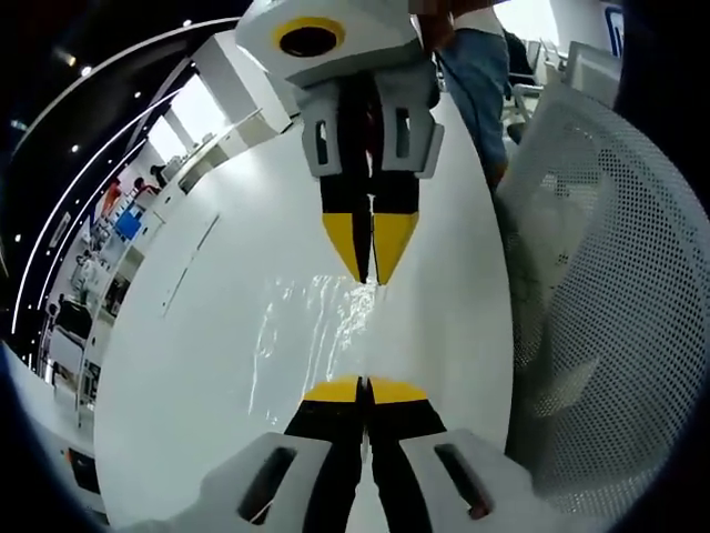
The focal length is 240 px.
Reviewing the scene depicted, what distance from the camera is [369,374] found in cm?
18.5

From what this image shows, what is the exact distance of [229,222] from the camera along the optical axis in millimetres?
461

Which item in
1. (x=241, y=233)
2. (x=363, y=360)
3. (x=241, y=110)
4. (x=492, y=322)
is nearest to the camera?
(x=492, y=322)

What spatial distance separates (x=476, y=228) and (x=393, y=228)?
0.493ft

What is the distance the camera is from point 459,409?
5.60 inches

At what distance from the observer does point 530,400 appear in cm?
12.5

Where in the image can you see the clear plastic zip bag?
(315, 333)

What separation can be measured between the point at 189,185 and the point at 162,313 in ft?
9.315

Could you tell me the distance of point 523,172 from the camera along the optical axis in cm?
19.4

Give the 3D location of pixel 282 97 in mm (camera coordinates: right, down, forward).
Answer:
(-1657, -3601, 3778)

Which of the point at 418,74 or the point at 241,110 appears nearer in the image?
the point at 418,74

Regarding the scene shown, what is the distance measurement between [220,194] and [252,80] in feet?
13.435

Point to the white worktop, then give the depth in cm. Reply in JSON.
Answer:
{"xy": [190, 368], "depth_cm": 25.8}

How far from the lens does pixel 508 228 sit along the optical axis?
222mm

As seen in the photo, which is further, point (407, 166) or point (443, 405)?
point (443, 405)

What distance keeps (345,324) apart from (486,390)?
14.0cm

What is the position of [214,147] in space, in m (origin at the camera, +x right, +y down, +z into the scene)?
(-1.975, -1.636, 2.407)

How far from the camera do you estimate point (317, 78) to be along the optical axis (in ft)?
0.312

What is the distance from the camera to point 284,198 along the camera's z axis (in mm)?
417
